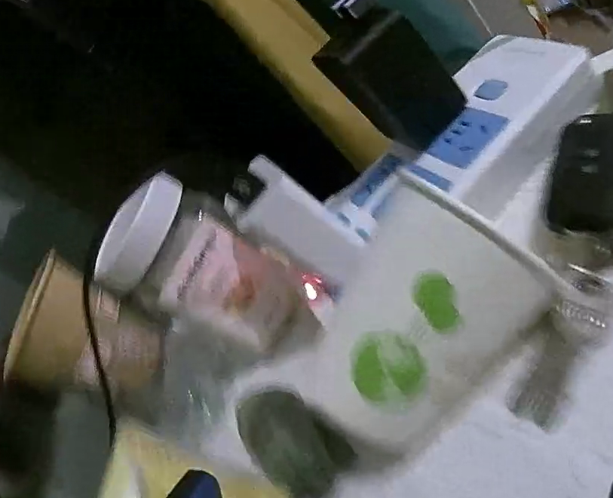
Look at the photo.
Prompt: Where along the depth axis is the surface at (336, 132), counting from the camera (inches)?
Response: Approximately 25.9 in

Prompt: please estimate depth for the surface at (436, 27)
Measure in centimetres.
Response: Approximately 68.0 cm

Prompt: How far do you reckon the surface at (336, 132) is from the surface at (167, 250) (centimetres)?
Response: Approximately 45.6 cm

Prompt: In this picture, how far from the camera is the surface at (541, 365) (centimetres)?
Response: Approximately 15.8 cm

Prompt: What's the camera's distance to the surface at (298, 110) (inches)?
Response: Approximately 26.4 in

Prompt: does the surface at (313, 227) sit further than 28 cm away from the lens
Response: No

